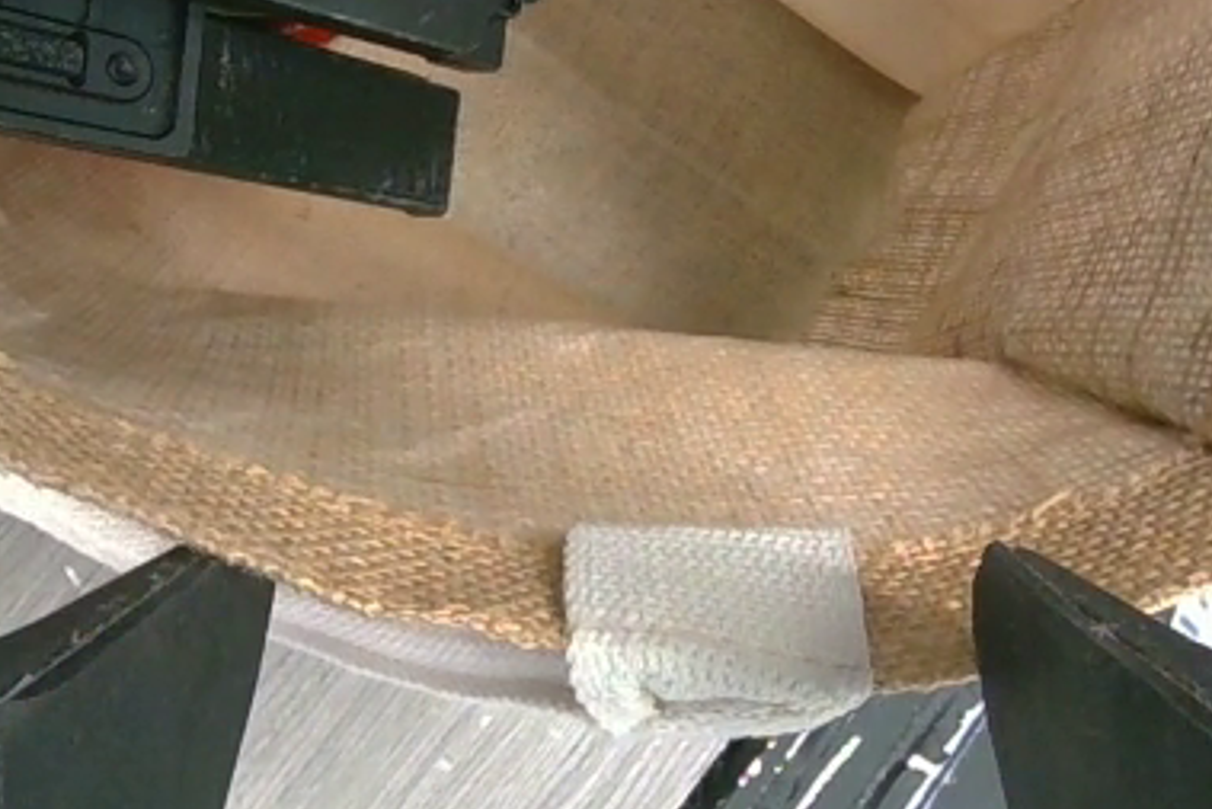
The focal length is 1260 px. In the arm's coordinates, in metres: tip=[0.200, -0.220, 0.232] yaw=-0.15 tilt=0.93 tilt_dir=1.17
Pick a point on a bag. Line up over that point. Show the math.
Bag: at (532, 430)
Going straight down, the gripper lands at: (618, 561)
Offset right in the image ≈ -0.003 m
Offset up in the image ≈ 0.016 m
Image right, in the arm's axes = (cos(yaw), sin(yaw)) = (cos(-0.15), sin(-0.15)) = (0.989, -0.149)
Image up, in the arm's axes = (-sin(yaw), cos(yaw)) = (0.149, 0.989)
Move = offset right * image right + offset up * image up = -0.003 * (0.989, -0.149) + 0.016 * (0.149, 0.989) = (-0.001, 0.016) m
New position = tip + move = (0.200, -0.220) + (-0.001, 0.016) = (0.199, -0.204) m
Distance to move = sqrt((-0.001)^2 + 0.016^2) = 0.016 m
Lined up to begin with (within 0.02 m)? 0.016 < 0.02, so yes
